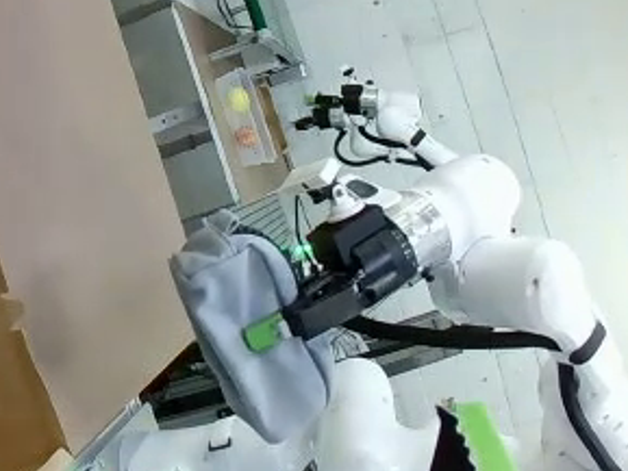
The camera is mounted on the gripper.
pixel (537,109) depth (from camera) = 3.39 m
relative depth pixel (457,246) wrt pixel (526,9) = -2.55 m
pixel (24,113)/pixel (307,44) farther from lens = pixel (307,44)
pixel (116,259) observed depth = 0.94 m
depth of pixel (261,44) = 2.33 m
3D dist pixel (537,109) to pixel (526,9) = 0.44 m
